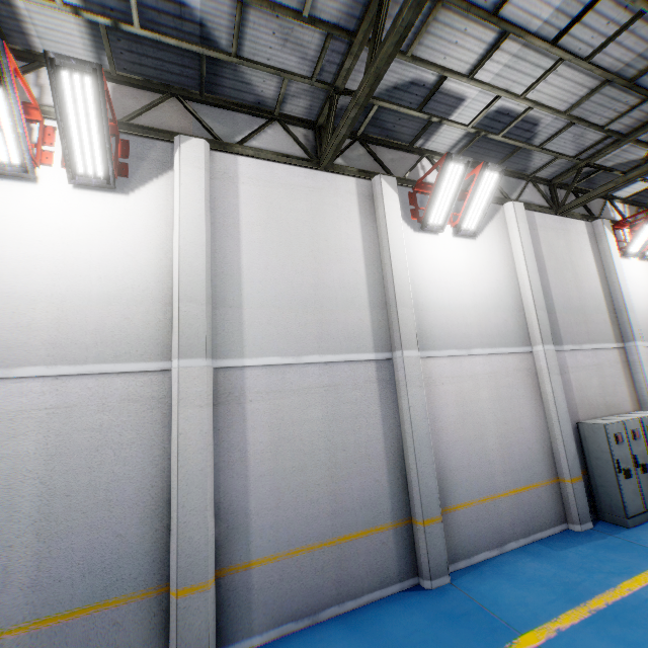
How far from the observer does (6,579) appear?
12.7ft

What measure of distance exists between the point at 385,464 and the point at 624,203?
41.8ft

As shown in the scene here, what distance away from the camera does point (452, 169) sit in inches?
268

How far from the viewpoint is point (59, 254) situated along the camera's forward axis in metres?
4.76

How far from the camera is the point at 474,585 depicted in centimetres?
558

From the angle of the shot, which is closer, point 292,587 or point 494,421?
point 292,587

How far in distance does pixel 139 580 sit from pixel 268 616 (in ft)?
6.35

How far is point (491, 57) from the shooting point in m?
5.89

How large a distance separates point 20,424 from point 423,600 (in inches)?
257

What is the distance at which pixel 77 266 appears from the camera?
15.8 feet

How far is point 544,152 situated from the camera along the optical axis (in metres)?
8.48

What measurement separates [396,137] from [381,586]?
9.14 m

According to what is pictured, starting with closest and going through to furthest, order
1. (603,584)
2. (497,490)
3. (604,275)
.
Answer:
1. (603,584)
2. (497,490)
3. (604,275)

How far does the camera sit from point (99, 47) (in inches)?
205

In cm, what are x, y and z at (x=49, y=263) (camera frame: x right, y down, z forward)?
(-398, -87, 469)

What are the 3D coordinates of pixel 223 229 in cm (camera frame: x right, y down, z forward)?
(-179, -168, 576)

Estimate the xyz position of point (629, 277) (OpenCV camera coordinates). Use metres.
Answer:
(9.81, -1.48, 10.41)

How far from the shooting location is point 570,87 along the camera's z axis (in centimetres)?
667

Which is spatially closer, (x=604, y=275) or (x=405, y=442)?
(x=405, y=442)

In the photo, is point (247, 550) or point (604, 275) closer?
point (247, 550)

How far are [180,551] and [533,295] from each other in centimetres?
896

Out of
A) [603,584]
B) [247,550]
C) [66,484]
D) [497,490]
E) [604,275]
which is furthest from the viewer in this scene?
[604,275]

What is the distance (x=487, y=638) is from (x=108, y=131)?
8.96 meters
